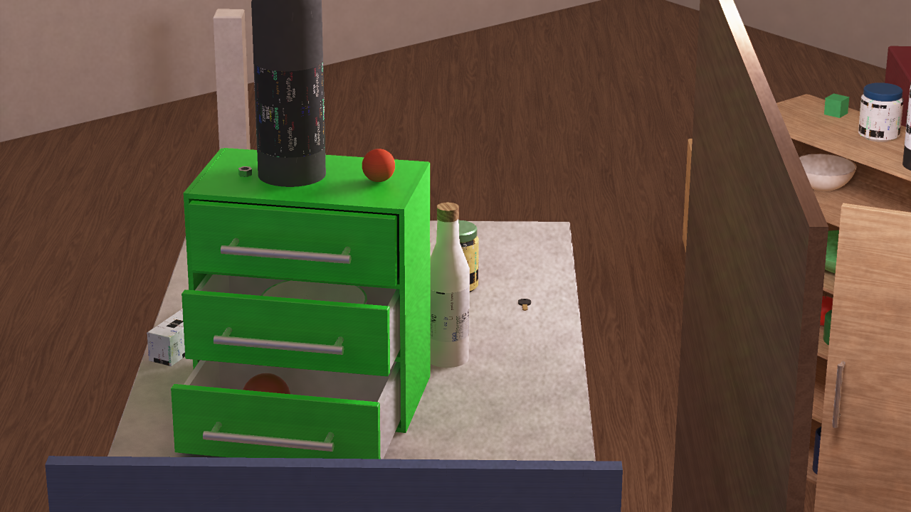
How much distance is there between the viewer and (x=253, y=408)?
2443mm

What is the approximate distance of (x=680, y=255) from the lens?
5063 mm

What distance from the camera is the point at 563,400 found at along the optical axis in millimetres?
2641

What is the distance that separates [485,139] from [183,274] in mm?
2904

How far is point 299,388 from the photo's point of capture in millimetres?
2616

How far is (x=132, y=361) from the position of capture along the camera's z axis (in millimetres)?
4493

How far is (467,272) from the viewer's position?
2693 mm

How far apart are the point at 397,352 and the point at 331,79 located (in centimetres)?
392.8

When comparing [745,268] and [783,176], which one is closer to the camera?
[783,176]

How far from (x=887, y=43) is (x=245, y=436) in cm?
447.1

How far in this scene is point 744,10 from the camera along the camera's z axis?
6927 millimetres

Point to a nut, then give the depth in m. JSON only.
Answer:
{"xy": [245, 171], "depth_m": 2.526}

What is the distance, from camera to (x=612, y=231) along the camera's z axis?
17.091 ft

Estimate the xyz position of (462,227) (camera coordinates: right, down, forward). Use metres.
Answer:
(0.010, -0.043, 2.936)

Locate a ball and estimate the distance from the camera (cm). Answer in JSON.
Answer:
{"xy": [378, 165], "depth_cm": 248.8}

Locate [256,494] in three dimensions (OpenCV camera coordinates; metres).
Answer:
(-0.223, 0.268, 2.193)

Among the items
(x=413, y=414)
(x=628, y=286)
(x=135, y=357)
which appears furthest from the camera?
(x=628, y=286)

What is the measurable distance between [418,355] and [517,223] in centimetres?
65.5

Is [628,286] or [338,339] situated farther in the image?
[628,286]
